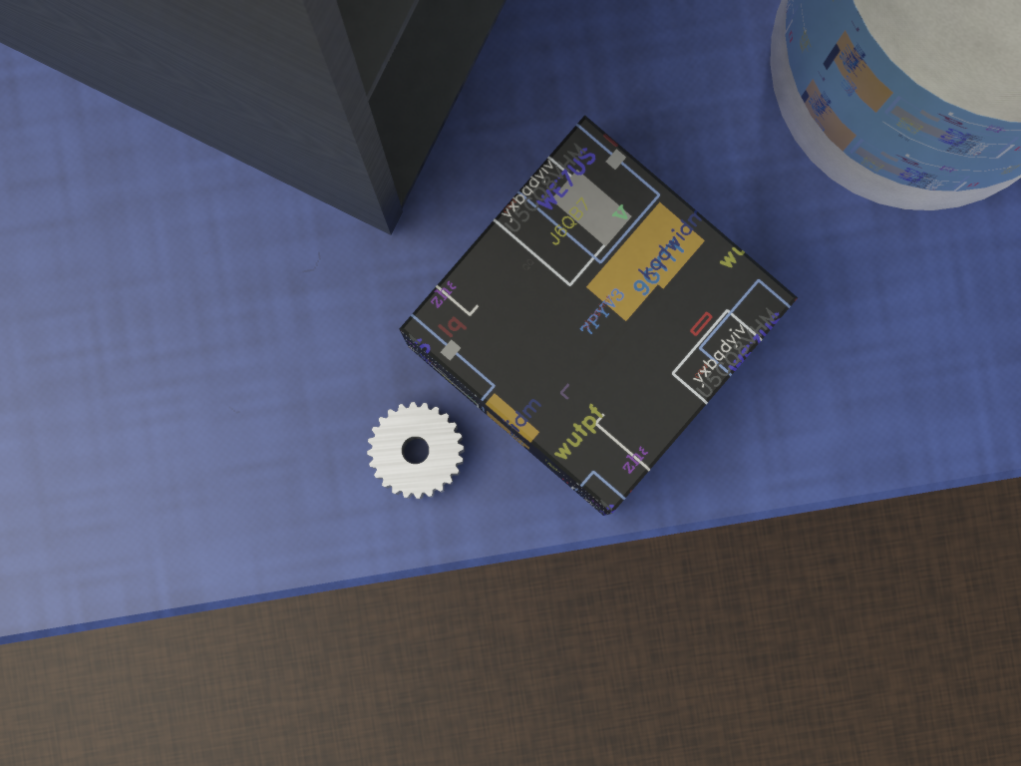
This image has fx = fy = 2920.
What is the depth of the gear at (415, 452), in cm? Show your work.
Real size ≈ 2.1 cm
Opposite edges: (397, 411), (434, 492)
Size in the image = √((434 − 397)² + (492 − 411)²) = 89 px
Distance from the camera = focal length × real size / size in the image = 2920 × 2.1 / 89 = 68.9 cm
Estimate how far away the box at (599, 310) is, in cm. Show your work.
Real size ≈ 6.5 cm
Opposite edges: (501, 426), (690, 206)
Size in the image = √((690 − 501)² + (426 − 206)²) = 290 px
Distance from the camera = focal length × real size / size in the image = 2920 × 6.5 / 290 = 65.4 cm
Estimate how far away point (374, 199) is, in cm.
64.6
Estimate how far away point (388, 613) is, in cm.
150.5
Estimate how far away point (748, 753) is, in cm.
150.2
